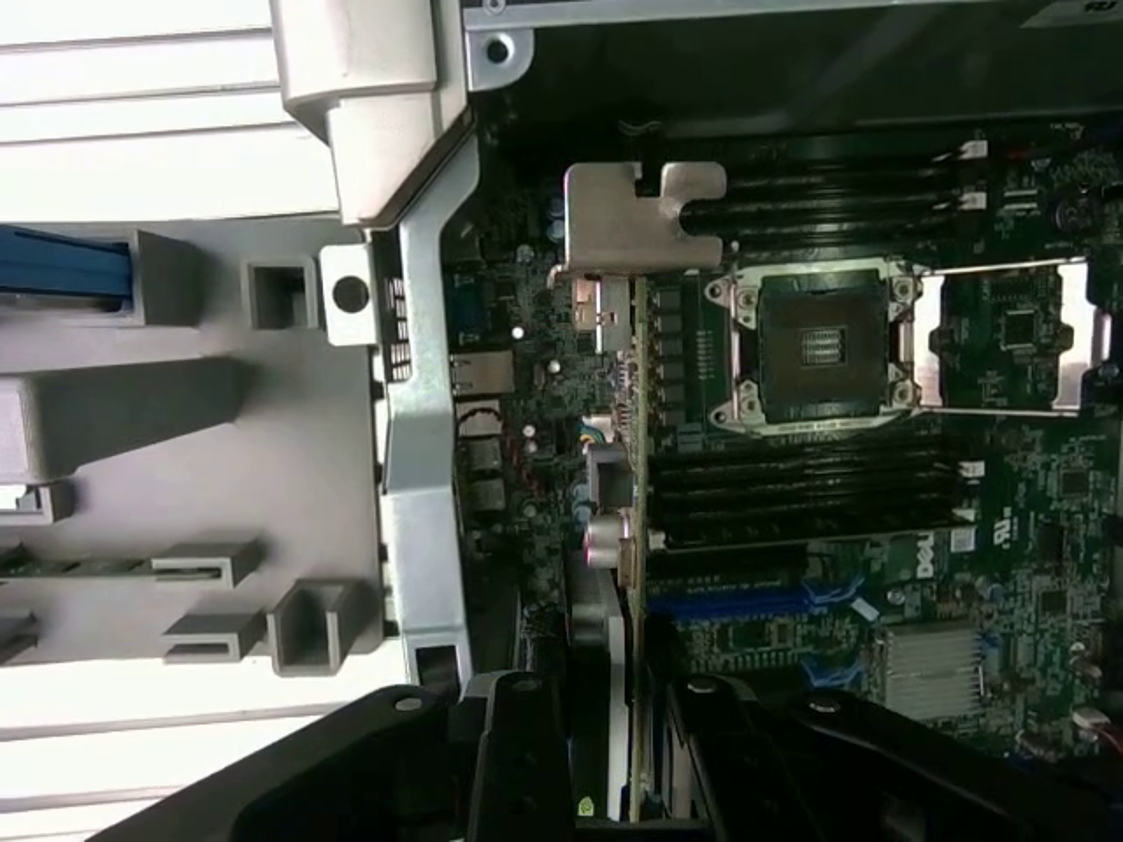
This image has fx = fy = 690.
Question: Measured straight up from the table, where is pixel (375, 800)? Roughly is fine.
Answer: Its height is 9 inches.

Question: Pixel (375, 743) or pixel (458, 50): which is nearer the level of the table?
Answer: It's pixel (458, 50).

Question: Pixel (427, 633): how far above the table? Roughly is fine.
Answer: Its height is 7 inches.

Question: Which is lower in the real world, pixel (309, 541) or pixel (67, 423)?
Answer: Pixel (309, 541) is lower.

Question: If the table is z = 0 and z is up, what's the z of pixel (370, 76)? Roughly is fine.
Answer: It's 7 inches up.

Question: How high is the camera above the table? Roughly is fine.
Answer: It's 13 inches up.

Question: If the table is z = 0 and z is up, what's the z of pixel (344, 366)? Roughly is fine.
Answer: Its height is 0 inches.

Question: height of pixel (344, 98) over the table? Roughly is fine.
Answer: Its height is 6 inches.

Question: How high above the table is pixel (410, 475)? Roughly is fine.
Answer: Its height is 6 inches.

